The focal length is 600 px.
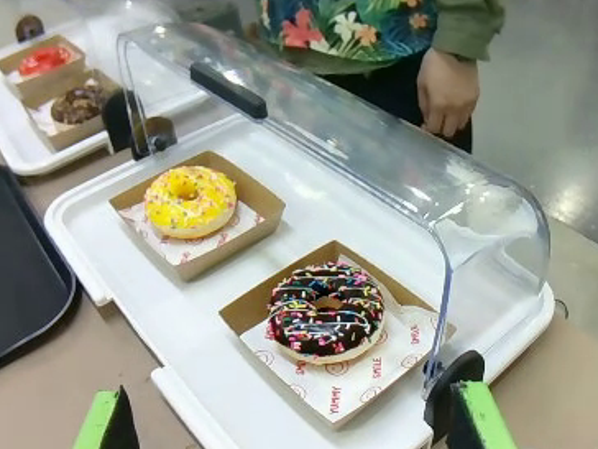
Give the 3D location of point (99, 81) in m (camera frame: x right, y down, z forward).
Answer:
(-0.302, -0.213, 0.845)

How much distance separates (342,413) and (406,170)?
18.1 cm

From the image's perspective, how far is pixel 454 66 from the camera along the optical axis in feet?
2.262

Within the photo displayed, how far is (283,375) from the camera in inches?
17.53

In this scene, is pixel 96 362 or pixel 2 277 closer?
pixel 96 362

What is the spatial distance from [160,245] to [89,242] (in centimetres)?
8.5

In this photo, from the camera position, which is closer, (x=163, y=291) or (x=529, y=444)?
(x=529, y=444)

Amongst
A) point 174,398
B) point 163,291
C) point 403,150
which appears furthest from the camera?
point 163,291

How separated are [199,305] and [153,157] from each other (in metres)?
0.230

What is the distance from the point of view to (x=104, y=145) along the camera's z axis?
729 mm

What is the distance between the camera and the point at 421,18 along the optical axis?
0.750 m

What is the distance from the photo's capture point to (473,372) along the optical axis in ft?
1.273

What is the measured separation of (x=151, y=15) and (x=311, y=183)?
0.250 meters

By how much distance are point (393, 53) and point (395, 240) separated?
33.3 centimetres

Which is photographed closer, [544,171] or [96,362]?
[96,362]

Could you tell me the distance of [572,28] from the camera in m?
2.856

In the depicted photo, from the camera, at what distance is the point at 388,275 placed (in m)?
0.497

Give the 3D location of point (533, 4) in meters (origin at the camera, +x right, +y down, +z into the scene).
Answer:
(1.363, -1.290, 3.135)

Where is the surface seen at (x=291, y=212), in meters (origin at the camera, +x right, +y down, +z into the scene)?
(-0.008, -0.012, 0.608)

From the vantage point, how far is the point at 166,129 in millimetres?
668

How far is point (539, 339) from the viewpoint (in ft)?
1.530

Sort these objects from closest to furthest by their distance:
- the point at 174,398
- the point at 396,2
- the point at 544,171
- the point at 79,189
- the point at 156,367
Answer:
the point at 174,398, the point at 156,367, the point at 79,189, the point at 396,2, the point at 544,171

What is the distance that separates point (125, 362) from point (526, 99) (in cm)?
226.6
